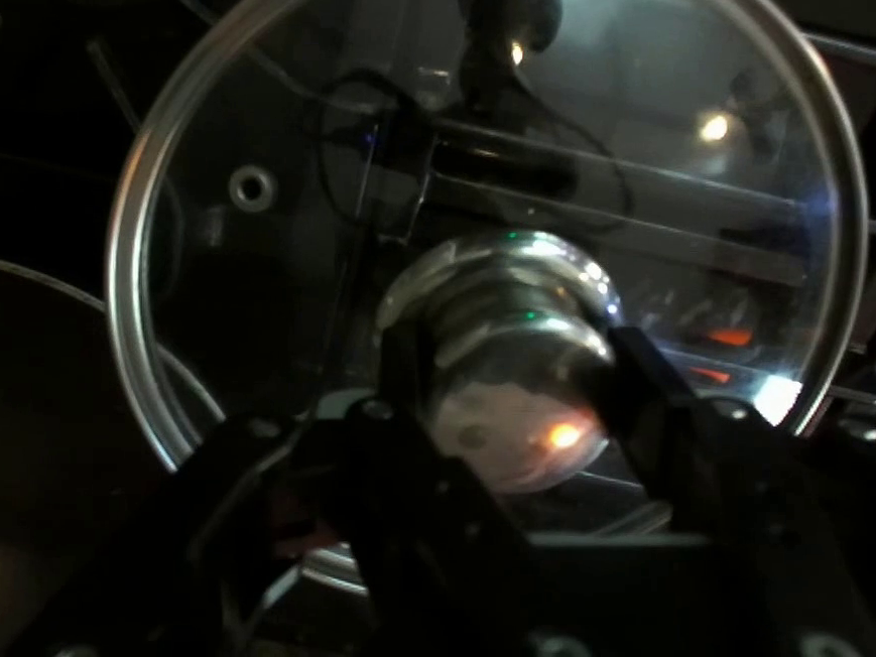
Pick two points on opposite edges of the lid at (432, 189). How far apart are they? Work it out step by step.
Real size ≈ 17.7 cm
Endpoints: (116, 208), (859, 164)
Size in pixels = √((859 − 116)² + (208 − 164)²) = 744 px
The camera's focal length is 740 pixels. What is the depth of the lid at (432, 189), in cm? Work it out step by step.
Distance from the camera = focal length × real size ÷ size in pixels = 740 × 17.7 ÷ 744 = 17.6 cm
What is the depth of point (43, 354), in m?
0.297
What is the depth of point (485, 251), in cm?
16.9
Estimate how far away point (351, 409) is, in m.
0.125
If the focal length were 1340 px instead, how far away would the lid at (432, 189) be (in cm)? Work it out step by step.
Distance from the camera = focal length × real size ÷ size in pixels = 1340 × 17.7 ÷ 744 = 31.9 cm
